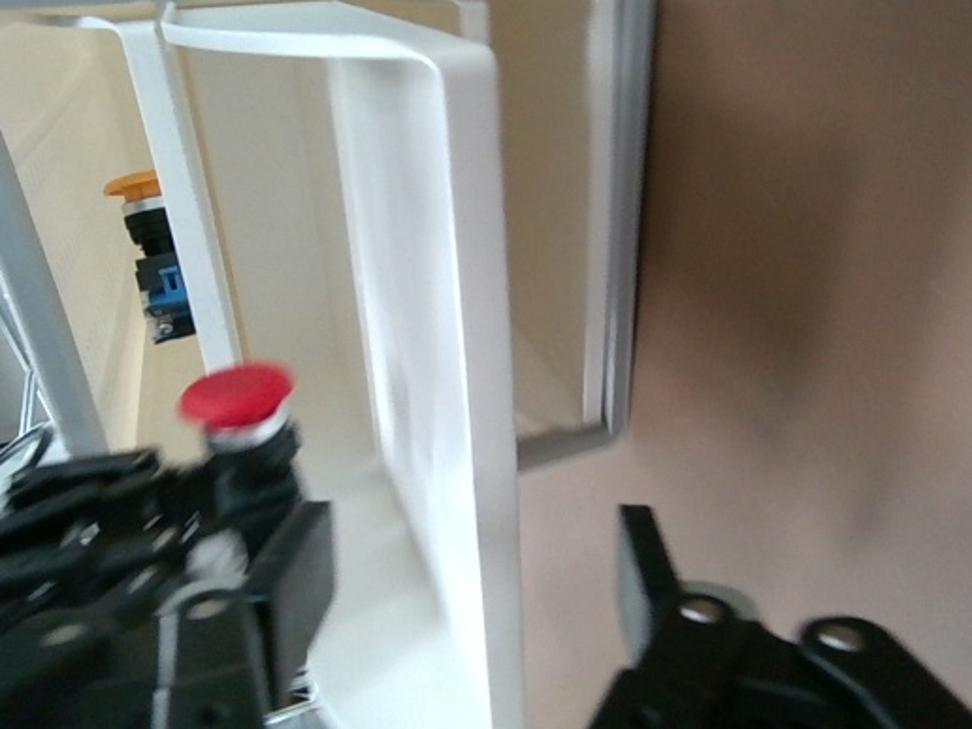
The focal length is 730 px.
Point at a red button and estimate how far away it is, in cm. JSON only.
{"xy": [230, 400], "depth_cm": 26.1}
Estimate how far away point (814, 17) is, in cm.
25.8
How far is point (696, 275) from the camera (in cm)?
35.4
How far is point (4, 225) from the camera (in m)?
0.29
